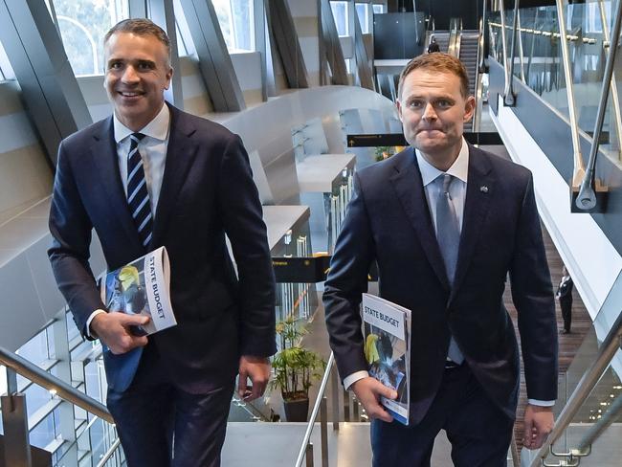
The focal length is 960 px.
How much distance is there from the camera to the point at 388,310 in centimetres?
250

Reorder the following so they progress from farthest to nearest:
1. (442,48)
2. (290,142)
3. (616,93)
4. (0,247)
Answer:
(442,48) → (290,142) → (0,247) → (616,93)

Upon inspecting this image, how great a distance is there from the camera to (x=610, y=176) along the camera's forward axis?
471 centimetres

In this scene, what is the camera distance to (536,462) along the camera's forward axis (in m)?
5.01

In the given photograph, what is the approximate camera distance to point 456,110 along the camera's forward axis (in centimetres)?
246

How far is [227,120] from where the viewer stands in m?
16.2

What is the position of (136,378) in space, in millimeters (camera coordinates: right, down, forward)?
(-489, 406, 2688)

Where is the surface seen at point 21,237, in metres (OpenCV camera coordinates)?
(-2.46, 0.04, 8.16)

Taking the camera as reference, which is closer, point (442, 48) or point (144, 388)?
point (144, 388)

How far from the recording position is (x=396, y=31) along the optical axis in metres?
34.6

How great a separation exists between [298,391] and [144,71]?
1197cm

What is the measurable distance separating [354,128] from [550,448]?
27.6 meters

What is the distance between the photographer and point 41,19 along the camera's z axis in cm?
925

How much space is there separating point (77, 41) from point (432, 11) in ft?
101

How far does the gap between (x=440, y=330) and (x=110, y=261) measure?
0.94 meters

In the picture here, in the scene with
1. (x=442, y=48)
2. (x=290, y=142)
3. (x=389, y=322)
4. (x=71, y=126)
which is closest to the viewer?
(x=389, y=322)

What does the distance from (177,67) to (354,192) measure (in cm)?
1205

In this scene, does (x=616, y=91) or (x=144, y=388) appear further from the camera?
(x=616, y=91)

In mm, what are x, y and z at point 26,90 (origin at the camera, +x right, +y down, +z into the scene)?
(-2841, -1428, 9570)

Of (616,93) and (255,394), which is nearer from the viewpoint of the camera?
(255,394)

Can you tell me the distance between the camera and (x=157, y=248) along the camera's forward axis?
104 inches

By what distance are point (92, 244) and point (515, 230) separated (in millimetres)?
6999

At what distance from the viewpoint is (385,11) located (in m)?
40.3
